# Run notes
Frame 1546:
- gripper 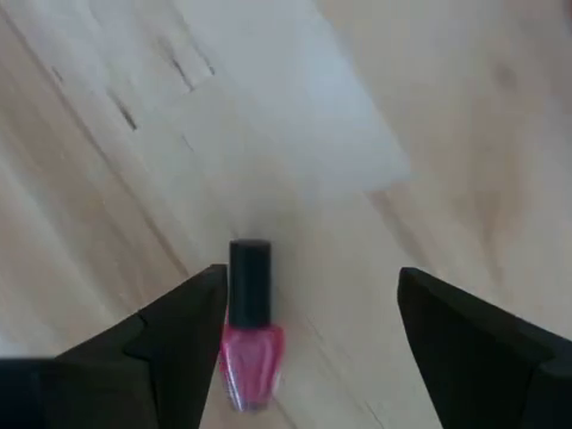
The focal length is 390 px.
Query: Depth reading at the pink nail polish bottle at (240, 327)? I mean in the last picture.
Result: 136 mm.
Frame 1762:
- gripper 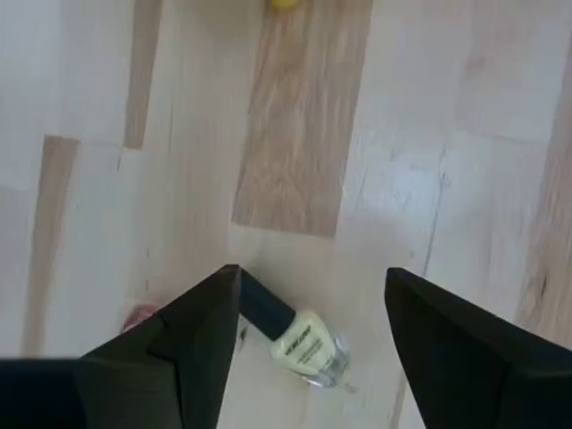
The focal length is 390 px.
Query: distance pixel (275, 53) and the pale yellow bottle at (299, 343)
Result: 122 mm.
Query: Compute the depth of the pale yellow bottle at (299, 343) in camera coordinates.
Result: 161 mm.
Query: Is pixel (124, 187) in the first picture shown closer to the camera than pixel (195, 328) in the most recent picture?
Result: No.
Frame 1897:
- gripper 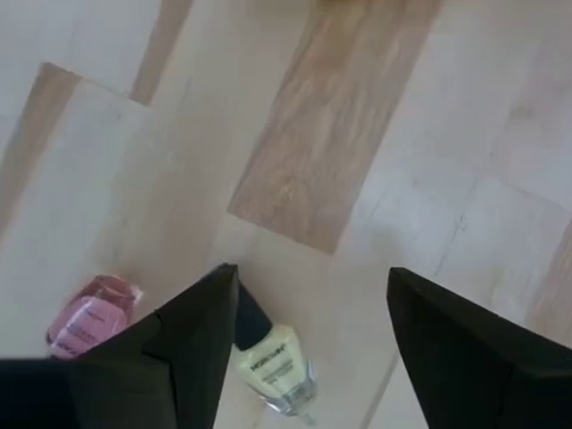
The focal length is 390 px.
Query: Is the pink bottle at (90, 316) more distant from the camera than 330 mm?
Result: No.
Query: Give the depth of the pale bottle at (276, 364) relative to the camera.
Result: 146 mm.
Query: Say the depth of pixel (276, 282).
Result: 151 mm.
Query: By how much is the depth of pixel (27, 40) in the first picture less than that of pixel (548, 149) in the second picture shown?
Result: 27 mm.
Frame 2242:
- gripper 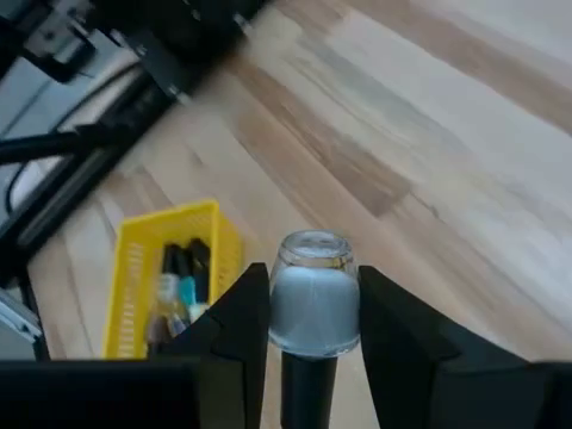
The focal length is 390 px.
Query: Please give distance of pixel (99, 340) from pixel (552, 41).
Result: 484 mm.
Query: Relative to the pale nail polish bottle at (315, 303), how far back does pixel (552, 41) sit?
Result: 195 mm.
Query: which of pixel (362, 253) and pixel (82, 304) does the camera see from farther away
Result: Pixel (82, 304).
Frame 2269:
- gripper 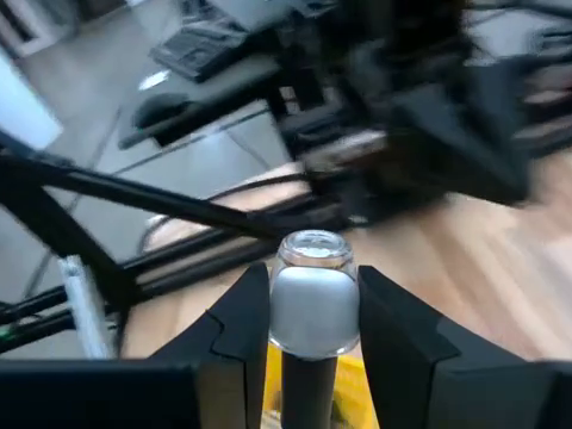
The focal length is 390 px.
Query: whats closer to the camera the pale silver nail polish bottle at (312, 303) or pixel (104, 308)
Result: The pale silver nail polish bottle at (312, 303).
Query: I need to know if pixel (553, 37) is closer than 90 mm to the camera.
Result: No.
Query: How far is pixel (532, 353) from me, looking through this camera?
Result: 294 mm.
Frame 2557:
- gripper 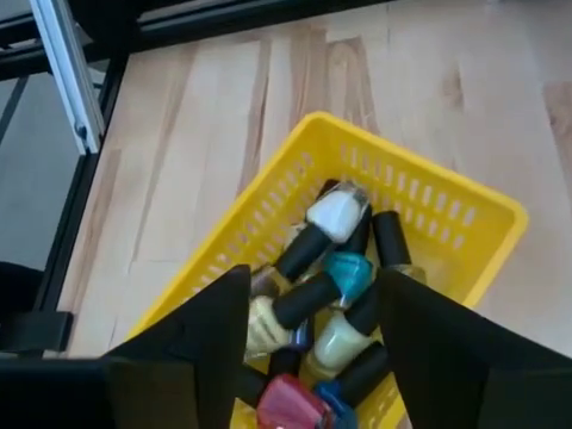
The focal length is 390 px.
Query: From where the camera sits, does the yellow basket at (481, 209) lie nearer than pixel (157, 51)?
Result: Yes.
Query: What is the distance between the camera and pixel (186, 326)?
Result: 69 mm.
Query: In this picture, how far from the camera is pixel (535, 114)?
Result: 227 mm.
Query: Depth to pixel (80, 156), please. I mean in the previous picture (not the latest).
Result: 3228 mm.
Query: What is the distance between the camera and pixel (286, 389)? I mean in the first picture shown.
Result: 153 mm.
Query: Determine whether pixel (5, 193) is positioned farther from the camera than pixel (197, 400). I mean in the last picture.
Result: Yes.
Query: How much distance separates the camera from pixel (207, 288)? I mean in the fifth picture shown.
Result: 470 mm.
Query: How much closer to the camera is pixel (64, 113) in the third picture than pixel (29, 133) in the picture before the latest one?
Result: 3468 mm.
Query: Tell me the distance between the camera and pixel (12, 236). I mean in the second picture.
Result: 163 mm.
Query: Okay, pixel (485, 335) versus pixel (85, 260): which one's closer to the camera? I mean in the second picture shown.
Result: Pixel (485, 335).
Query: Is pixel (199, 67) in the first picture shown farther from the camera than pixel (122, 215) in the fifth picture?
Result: No.
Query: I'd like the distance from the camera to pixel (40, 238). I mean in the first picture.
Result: 147 mm.
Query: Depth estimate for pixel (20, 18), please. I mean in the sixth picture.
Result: 410 mm.
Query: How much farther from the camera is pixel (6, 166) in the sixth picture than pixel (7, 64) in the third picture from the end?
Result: 845 mm.
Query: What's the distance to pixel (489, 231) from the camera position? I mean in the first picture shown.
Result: 148 mm.
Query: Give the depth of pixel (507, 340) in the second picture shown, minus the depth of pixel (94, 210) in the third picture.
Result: -79 mm.
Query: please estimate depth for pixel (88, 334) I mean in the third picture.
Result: 133 mm.
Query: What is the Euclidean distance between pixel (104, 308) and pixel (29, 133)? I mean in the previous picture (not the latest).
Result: 3941 mm.
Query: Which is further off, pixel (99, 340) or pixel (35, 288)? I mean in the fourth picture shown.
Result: Pixel (35, 288).
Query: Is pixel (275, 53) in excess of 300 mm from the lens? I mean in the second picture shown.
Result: No.
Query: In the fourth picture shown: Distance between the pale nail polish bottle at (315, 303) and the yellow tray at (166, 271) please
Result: 299 mm.
